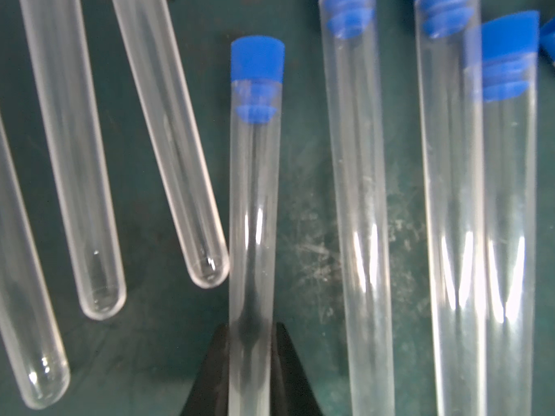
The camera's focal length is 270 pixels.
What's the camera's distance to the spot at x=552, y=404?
roughly 11.4 centimeters
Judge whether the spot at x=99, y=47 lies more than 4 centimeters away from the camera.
yes
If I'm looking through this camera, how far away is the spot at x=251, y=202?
roughly 8.4 centimeters
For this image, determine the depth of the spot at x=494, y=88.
roughly 8.7 centimeters
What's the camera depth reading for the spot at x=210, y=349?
roughly 8.2 centimeters
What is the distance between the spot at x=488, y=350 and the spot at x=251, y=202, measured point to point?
roughly 9.5 centimeters
